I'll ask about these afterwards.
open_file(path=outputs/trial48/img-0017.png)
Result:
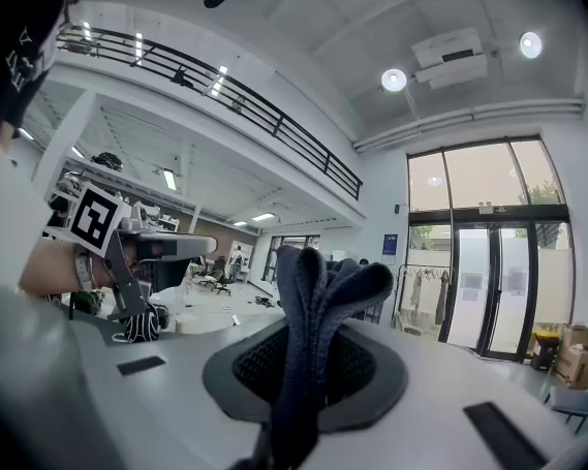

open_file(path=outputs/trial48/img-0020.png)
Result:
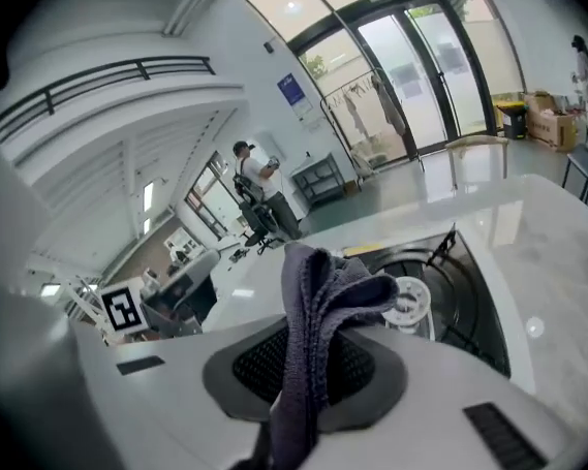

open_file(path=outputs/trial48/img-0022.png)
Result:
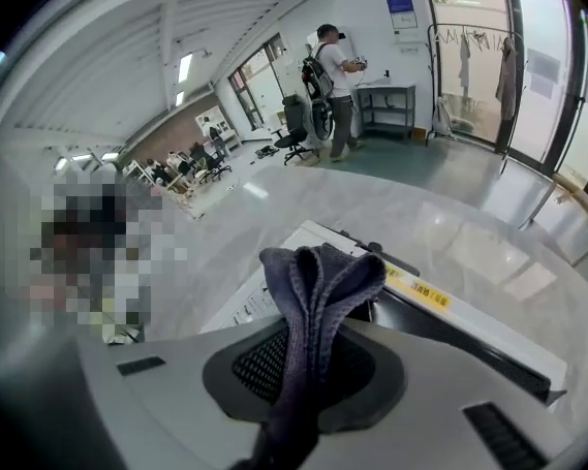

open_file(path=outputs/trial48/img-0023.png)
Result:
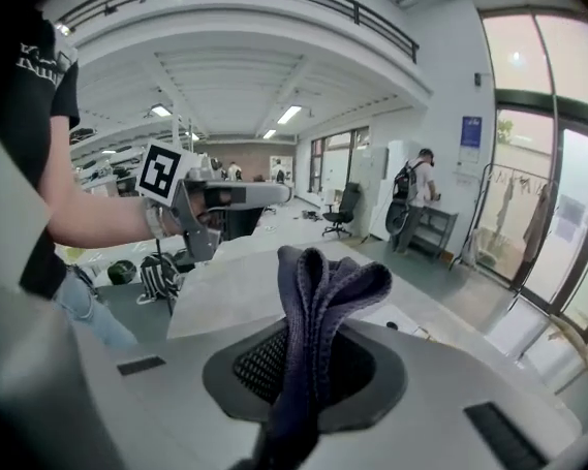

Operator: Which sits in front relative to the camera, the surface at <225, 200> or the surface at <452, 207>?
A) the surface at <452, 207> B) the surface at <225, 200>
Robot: B
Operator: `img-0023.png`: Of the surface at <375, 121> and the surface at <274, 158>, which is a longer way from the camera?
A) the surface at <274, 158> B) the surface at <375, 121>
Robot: A
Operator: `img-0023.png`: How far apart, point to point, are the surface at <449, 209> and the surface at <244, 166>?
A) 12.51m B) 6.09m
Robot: B
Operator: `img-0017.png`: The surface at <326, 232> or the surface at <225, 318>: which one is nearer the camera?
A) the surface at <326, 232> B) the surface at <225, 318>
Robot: B
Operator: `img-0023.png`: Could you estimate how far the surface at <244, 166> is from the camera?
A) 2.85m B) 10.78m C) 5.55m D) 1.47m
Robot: C
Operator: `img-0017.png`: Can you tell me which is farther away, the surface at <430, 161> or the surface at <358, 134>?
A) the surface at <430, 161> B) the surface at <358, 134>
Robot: B
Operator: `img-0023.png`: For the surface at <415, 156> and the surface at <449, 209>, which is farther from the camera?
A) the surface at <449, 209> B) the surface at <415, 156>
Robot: B
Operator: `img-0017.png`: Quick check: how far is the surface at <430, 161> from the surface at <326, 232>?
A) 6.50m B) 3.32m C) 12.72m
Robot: B
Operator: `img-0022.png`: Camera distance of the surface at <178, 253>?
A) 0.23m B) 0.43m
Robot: B
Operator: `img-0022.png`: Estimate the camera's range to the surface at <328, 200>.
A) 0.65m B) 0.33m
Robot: B
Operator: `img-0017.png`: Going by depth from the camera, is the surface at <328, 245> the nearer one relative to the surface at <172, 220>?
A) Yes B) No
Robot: A
